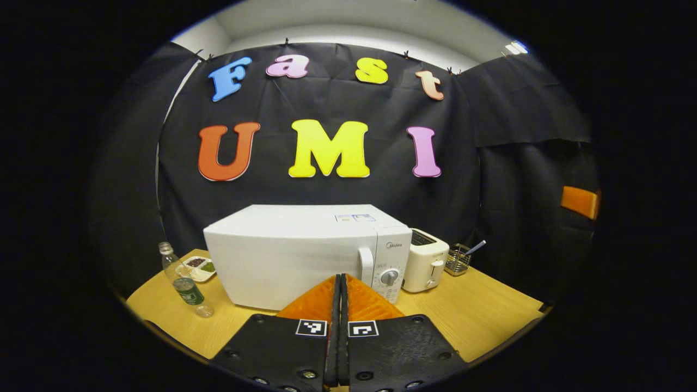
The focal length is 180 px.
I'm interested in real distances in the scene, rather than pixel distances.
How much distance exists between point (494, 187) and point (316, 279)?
0.945m

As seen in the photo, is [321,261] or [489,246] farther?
[489,246]

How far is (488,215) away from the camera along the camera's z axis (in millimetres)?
705

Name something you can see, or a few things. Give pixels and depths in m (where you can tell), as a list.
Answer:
- wire utensil rack [460,258]
- wooden table [478,315]
- white microwave [294,255]: 0.262 m
- clear bottle [188,285]
- white toaster [430,264]: 0.354 m

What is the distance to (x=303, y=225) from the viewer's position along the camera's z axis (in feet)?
1.025

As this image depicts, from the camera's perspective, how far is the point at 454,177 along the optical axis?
783 millimetres

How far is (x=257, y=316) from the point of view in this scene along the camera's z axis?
0.065m

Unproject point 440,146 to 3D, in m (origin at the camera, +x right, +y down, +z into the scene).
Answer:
(0.486, -0.303, 0.769)

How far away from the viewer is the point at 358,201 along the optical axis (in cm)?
73.7

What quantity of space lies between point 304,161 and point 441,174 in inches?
25.98

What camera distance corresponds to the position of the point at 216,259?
9.56 inches

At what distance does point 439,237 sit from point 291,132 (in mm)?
915

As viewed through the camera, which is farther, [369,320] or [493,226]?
[493,226]

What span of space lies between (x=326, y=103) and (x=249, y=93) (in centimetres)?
38.9

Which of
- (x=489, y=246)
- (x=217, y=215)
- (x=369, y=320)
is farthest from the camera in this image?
(x=489, y=246)

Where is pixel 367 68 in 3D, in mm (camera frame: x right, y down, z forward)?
(116, -811, 694)

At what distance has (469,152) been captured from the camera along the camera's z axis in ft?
2.519

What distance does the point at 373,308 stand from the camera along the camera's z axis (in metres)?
0.090
